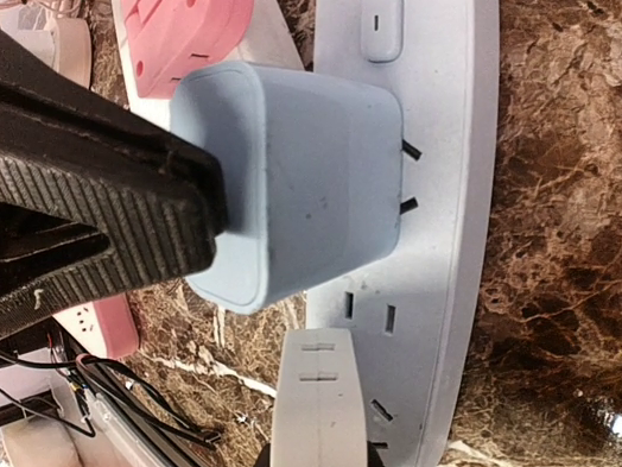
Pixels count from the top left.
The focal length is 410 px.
The pink adapter @ 185,14 lies at roughly 10.4 cm from the camera.
The plug @ 292,181 has a depth from the camera of 6.3 cm.
Pixel 502,309 sits 10.5 cm from the camera.
Of pixel 143,83 and pixel 435,63, the one nearer the lens is pixel 435,63.
The pale blue power strip @ 435,228 is at a depth of 8.7 cm.
In this photo, of pixel 253,219 and pixel 591,264, the one closer to the camera is pixel 253,219.
The direct distance between the pale blue power strip @ 435,228 and pixel 138,36 works out to 11.8 cm.
The distance between the camera and pixel 233,171 comes out to 6.3 cm.
